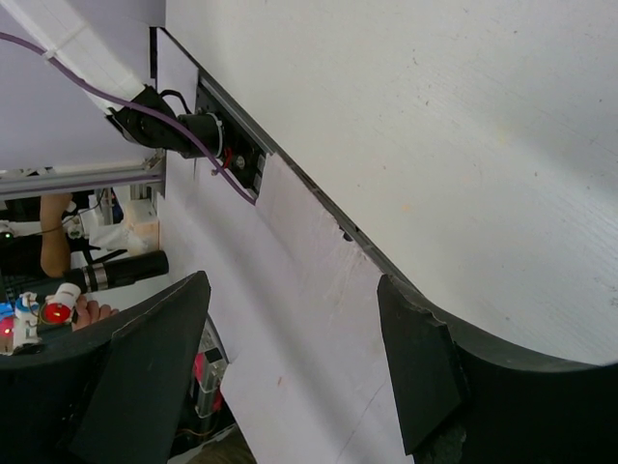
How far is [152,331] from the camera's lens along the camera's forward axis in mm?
94

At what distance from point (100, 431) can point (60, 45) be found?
1.633 feet

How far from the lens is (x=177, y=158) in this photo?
789mm

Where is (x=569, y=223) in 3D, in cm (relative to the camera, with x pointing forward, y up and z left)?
(22.4, 0.8, -15.5)

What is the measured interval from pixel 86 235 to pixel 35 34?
3.757 feet

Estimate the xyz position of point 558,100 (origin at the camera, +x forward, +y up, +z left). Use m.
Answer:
(0.215, 0.079, -0.144)

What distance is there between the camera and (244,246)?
0.612 m

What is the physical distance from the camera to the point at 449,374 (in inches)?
3.07

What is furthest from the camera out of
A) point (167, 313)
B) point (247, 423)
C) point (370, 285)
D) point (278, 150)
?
point (247, 423)

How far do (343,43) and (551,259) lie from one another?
249 millimetres

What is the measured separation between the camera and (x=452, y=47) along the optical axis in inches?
10.21

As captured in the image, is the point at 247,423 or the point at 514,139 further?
the point at 247,423

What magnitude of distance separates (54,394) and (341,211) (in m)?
0.359

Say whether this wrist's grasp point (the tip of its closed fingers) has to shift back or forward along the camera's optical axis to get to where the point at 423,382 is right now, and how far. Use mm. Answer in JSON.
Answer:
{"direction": "back", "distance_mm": 55}

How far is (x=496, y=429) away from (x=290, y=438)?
0.635 meters

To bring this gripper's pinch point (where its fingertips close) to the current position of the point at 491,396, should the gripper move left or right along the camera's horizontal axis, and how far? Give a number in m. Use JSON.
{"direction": "right", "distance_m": 0.036}

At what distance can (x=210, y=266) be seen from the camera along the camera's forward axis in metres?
0.758

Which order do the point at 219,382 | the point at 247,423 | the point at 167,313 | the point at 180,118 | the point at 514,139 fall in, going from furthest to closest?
the point at 219,382
the point at 247,423
the point at 180,118
the point at 514,139
the point at 167,313

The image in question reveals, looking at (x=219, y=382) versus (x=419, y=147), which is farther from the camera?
(x=219, y=382)

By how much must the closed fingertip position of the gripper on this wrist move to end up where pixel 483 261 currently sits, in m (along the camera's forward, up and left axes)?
(0.125, -0.001, -0.133)

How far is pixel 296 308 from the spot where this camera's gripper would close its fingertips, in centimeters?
37.4

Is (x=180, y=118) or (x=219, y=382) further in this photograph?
(x=219, y=382)

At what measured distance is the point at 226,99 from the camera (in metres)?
0.544

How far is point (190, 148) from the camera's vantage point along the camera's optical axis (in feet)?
1.709

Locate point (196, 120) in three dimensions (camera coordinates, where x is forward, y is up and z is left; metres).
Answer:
(0.526, 0.164, 0.157)

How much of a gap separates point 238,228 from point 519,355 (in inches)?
22.23

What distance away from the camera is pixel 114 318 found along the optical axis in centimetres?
9.3
